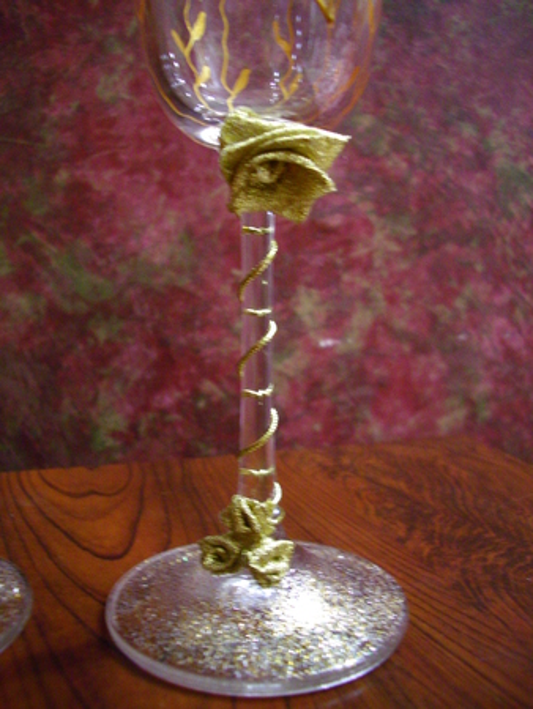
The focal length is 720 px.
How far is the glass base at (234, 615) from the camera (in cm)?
18.4
